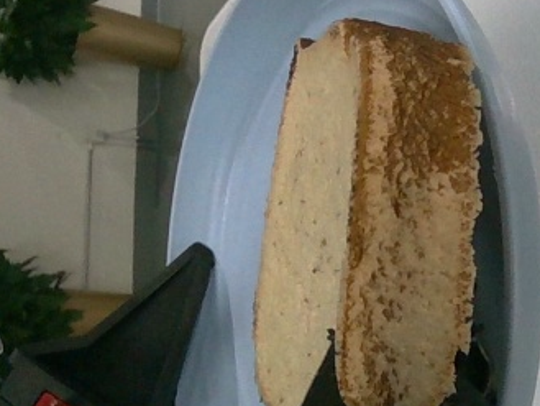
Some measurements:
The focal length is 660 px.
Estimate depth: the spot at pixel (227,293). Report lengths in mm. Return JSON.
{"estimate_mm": 275}
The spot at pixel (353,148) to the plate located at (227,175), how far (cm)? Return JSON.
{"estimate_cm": 18.0}
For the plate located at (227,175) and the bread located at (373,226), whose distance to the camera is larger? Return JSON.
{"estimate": "plate"}
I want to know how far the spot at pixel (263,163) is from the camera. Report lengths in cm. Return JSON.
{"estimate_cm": 25.8}
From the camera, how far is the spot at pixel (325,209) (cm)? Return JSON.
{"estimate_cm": 11.3}
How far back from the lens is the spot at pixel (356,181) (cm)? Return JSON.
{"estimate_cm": 8.5}
